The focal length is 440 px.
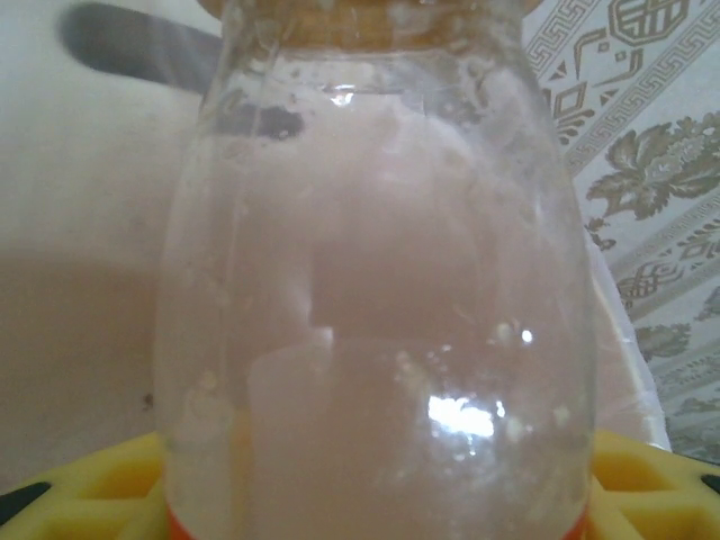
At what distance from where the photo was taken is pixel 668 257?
0.280 meters

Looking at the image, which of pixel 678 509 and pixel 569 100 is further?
pixel 569 100

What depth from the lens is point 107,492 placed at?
6.2cm

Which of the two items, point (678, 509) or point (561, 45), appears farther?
point (561, 45)

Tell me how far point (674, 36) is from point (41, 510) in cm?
24.4

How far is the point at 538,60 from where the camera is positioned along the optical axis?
19.0 centimetres

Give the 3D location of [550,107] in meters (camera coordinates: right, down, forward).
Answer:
(0.088, -0.077, 0.206)

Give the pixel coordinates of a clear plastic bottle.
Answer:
(371,282)

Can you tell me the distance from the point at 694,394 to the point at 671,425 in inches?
3.34

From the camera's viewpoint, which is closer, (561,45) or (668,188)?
(561,45)

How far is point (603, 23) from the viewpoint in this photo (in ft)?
0.578

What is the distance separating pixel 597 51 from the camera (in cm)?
18.5

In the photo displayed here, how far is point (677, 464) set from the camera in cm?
6.6

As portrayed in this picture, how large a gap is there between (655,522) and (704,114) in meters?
0.219

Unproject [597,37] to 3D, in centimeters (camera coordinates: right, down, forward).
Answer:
(9.7, -9.7, 18.1)

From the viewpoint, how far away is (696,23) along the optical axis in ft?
0.570

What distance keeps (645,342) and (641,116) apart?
0.228 m

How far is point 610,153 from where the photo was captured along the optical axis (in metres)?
0.223
